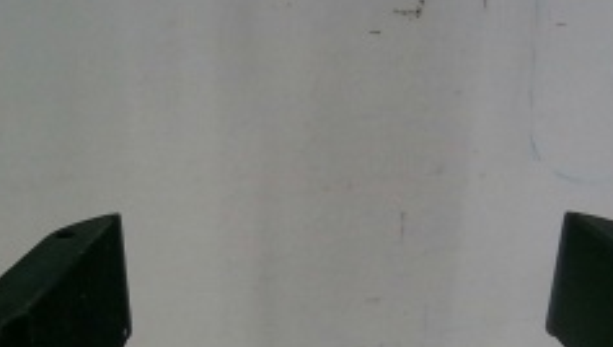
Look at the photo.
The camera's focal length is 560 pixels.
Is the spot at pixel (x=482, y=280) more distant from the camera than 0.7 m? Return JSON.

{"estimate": false}

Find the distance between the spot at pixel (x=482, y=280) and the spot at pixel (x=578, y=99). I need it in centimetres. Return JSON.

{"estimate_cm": 9.8}

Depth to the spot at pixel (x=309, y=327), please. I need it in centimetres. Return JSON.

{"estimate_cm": 27.3}

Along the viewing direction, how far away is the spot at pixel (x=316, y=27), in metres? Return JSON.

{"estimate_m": 0.244}

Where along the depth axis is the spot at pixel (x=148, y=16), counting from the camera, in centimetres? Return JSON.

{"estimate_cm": 23.1}

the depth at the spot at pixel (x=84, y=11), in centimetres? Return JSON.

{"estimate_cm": 22.6}

